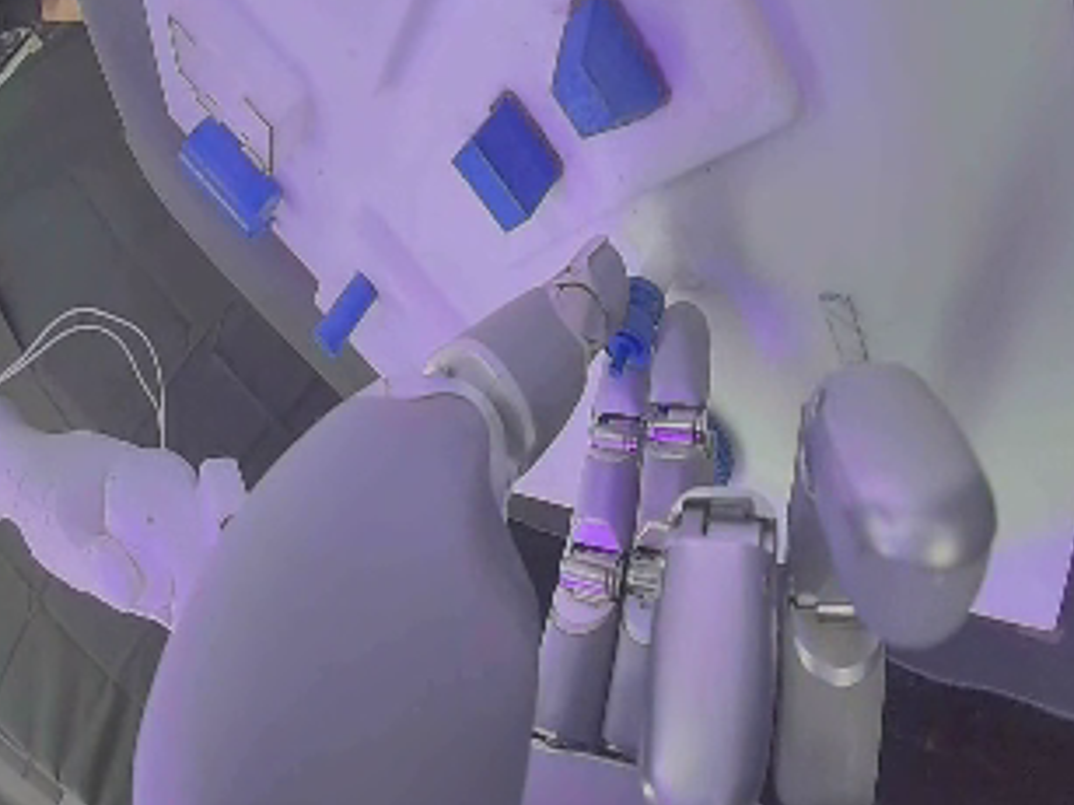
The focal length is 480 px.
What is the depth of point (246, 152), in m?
0.22
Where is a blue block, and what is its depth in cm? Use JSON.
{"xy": [606, 75], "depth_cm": 7.5}
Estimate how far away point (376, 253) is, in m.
0.24
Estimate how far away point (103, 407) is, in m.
1.06
